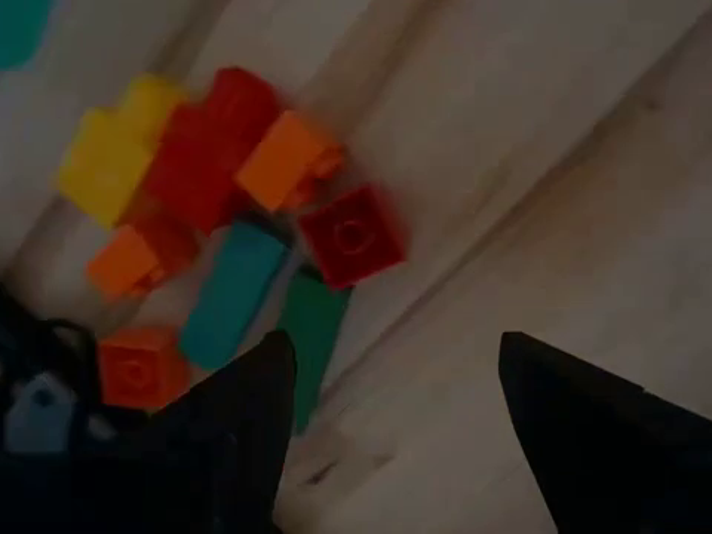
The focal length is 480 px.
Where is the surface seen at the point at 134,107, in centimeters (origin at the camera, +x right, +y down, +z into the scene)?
(-8.5, -6.1, 18.4)

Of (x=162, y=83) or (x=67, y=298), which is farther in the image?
(x=67, y=298)

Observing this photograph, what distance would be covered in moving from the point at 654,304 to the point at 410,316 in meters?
0.097

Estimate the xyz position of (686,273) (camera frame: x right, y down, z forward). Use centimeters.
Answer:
(12.6, 0.3, 18.1)

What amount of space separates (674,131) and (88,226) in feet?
0.825

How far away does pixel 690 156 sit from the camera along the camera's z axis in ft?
0.562

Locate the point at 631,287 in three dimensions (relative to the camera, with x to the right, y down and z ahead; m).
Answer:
(0.108, 0.008, 0.187)

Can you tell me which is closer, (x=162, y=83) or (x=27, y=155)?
(x=162, y=83)

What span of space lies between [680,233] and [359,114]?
130 mm

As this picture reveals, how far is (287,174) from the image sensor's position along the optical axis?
0.563 feet

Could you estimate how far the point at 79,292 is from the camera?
0.241 m

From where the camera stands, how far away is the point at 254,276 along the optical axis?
0.661 ft

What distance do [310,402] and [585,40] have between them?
18.2 centimetres

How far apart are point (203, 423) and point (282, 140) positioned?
0.406 feet

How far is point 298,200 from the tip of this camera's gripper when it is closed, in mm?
92

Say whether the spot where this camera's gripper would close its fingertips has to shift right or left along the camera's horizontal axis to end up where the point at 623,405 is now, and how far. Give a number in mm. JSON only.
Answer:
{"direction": "right", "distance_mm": 28}

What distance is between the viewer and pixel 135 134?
183 mm

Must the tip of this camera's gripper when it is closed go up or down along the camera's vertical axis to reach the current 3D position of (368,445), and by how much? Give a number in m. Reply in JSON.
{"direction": "down", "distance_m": 0.066}

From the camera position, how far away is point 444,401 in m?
0.215

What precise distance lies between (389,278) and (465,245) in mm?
35

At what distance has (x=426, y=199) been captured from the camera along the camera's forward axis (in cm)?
19.4

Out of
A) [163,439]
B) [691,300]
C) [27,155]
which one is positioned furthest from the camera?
[27,155]

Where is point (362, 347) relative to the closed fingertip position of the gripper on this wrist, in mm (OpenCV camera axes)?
(-8, 17, 108)

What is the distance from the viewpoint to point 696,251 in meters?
0.179

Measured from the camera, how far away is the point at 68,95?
0.215 meters

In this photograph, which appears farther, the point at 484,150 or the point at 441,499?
the point at 441,499

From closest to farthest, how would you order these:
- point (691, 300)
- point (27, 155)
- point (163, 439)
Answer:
1. point (163, 439)
2. point (691, 300)
3. point (27, 155)
